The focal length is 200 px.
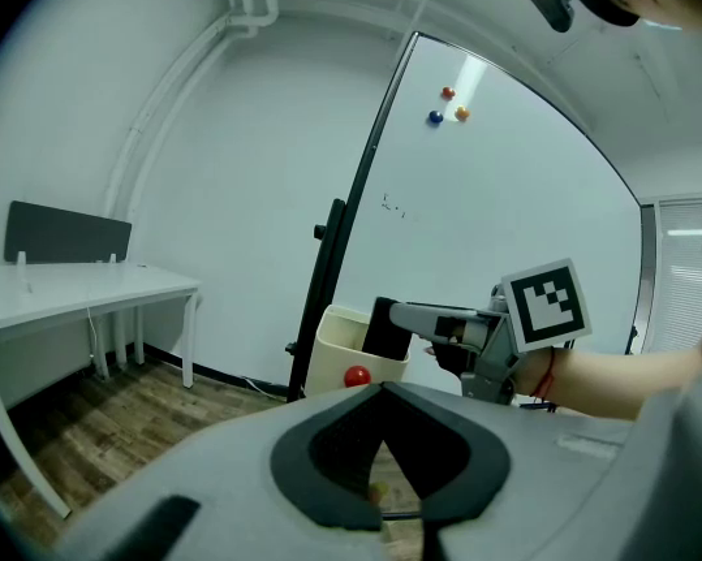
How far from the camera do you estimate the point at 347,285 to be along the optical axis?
320 mm

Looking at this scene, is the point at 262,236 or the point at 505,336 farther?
the point at 262,236

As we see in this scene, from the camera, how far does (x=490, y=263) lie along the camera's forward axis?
12.31 inches

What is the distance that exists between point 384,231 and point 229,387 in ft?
5.270

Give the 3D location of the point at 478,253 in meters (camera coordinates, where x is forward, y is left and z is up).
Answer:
(0.313, -0.230, 0.053)

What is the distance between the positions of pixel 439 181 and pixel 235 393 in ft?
5.502

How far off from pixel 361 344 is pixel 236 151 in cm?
150.4

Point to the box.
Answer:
(335, 344)

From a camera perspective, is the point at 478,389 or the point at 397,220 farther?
the point at 397,220

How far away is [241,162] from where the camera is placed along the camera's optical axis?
1125 mm

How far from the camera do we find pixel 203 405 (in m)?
1.011

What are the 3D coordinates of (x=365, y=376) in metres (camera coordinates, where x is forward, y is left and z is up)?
(0.204, -0.015, -0.108)

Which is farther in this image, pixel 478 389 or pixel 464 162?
pixel 464 162

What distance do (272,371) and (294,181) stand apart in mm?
1257

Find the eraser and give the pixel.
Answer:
(387, 329)

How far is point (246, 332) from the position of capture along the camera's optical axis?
1227 millimetres

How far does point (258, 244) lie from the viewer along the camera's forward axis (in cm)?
116.7

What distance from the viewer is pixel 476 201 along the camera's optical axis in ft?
1.018

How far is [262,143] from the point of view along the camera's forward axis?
1116 millimetres
